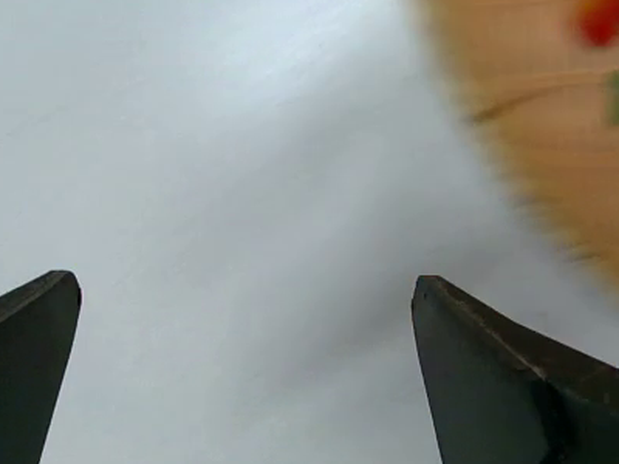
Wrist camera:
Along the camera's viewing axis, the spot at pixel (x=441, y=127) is three hundred twelve millimetres out.
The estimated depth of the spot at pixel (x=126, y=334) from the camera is three hundred seventy-two millimetres.
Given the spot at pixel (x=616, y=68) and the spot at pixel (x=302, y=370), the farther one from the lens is the spot at pixel (x=302, y=370).
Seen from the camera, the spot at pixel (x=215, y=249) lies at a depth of three hundred forty-nine millimetres.
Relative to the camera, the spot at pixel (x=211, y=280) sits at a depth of three hundred fifty-three millimetres.
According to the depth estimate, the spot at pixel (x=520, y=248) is three hundred eighteen millimetres from the camera.
